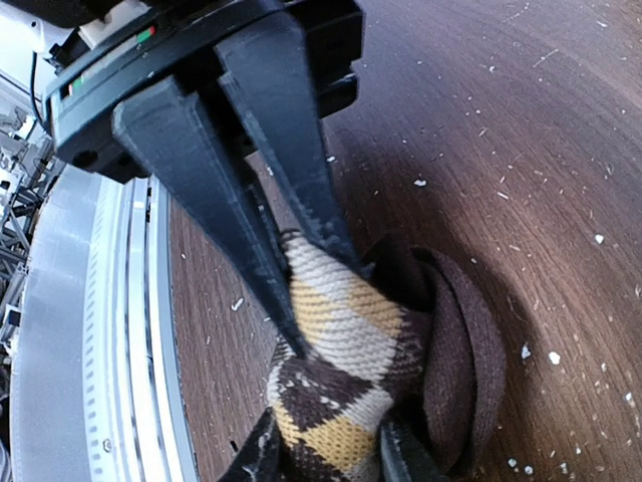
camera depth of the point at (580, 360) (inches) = 3.1
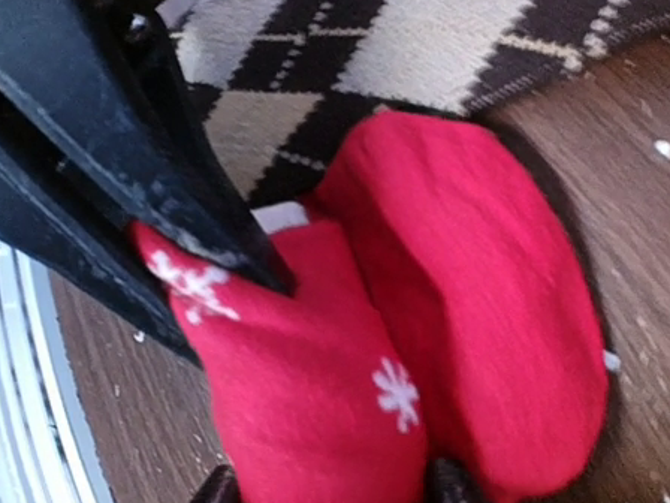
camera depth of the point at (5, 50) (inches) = 2.3
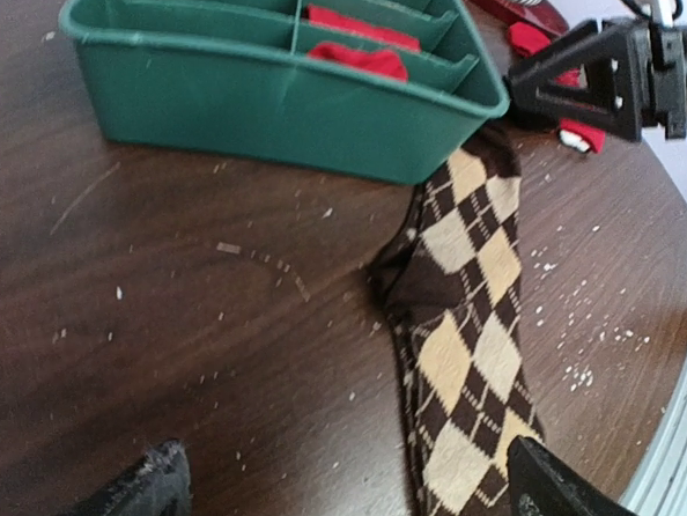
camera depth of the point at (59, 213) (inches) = 6.7
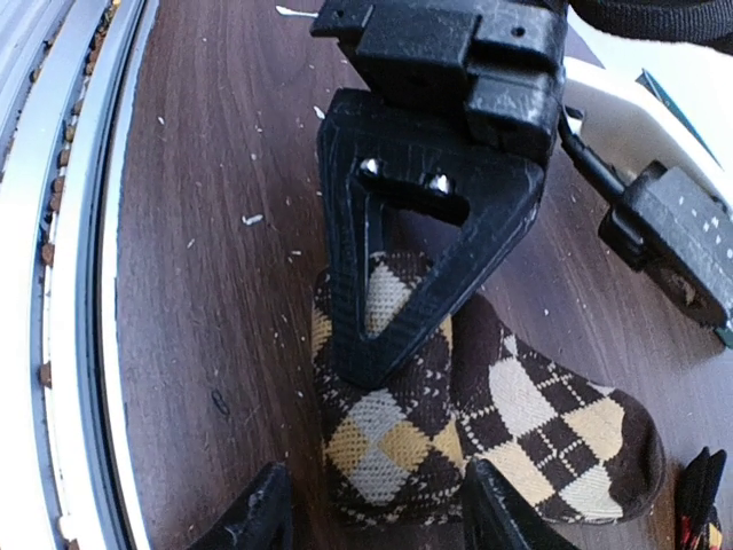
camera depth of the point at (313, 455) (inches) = 4.7
